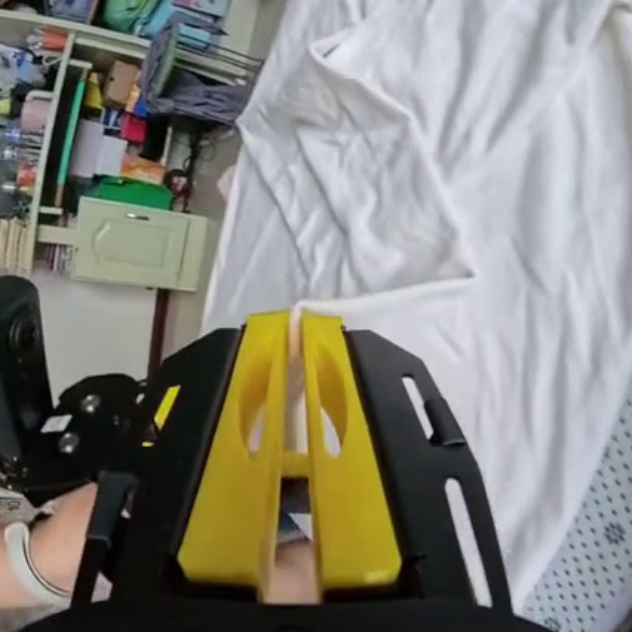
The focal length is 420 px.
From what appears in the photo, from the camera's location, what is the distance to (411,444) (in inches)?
3.10

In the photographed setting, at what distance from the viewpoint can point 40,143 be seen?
1.581 metres

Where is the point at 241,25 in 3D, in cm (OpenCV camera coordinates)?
(-35.4, -140.9, 175.0)

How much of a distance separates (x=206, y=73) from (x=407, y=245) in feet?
6.024

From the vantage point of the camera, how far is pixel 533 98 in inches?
8.61

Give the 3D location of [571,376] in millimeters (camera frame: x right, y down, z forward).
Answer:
(137, 31, 199)

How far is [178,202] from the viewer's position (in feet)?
7.532

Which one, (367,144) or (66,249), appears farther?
(66,249)

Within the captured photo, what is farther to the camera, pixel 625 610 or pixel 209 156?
pixel 209 156

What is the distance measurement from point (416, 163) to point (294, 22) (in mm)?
315

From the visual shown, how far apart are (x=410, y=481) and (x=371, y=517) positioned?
0.034 ft

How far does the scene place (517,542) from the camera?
0.213 metres

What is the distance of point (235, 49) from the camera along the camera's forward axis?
5.832 feet

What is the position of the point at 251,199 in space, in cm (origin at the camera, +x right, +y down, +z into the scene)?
(-7.9, -14.4, 50.4)

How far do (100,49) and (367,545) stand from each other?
2.141m

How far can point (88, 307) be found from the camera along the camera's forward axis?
2.190 meters

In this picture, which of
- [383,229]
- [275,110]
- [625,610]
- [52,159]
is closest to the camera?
[625,610]

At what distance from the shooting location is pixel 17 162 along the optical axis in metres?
1.590

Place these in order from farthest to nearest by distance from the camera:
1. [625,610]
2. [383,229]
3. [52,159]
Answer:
1. [52,159]
2. [383,229]
3. [625,610]

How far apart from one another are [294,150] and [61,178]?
174.8 cm

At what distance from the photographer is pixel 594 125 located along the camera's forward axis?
7.49 inches

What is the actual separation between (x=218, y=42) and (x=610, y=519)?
2.192 m

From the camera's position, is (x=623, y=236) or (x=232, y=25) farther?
(x=232, y=25)
